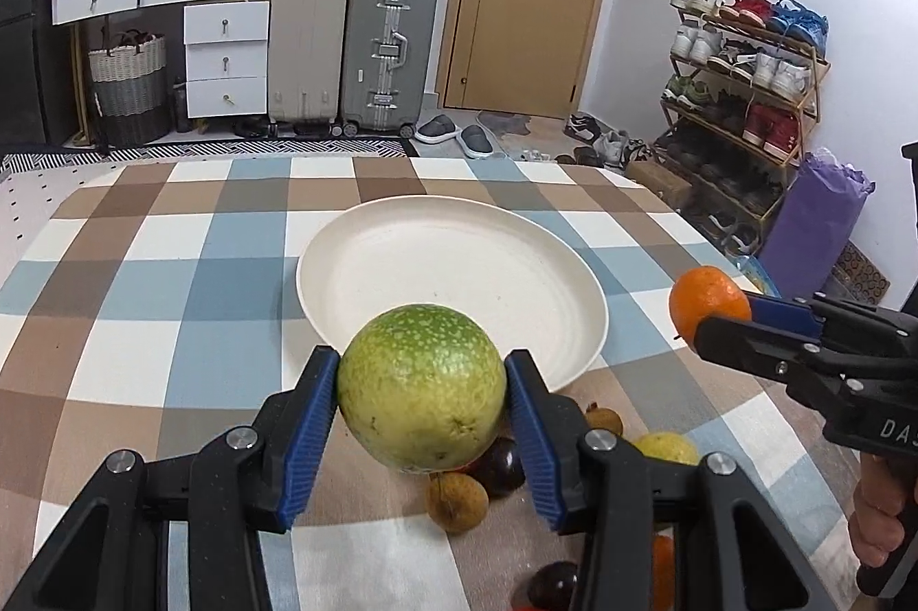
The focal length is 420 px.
Switching sharp focus from the small brown fruit at [457, 504] to the speckled green fruit at [423, 388], should the focus distance move farther or nearer?
A. nearer
B. farther
A.
A helper must lay a rope straight from the camera to one object. Which requires the shortest rope, the small brown fruit at [457, 504] or the speckled green fruit at [423, 388]?
A. the small brown fruit
B. the speckled green fruit
B.
